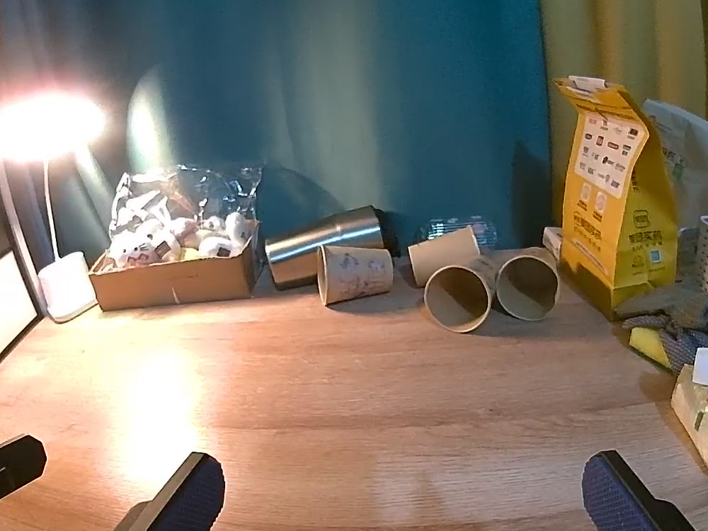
[request] If the arm reached for the image centre instead of the yellow box at <620, 216>, which way would it need to shift to reach the yellow box at <620, 216>, left or right?
[reply] right
[request] If a gripper is opened to exactly fit the brown paper cup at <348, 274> and then used on the yellow box at <620, 216>, would the opening be too wide or too narrow?
[reply] too narrow
